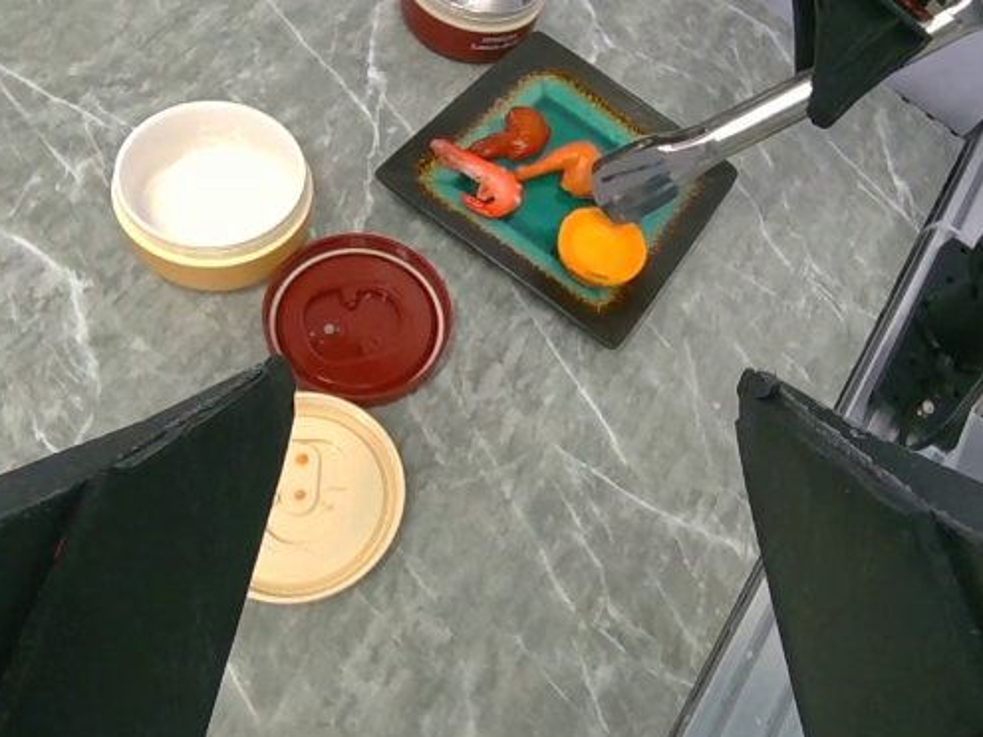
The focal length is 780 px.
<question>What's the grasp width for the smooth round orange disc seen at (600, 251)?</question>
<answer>Approximately 2.4 inches.</answer>
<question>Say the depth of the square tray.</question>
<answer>It's about 24.8 inches away.</answer>
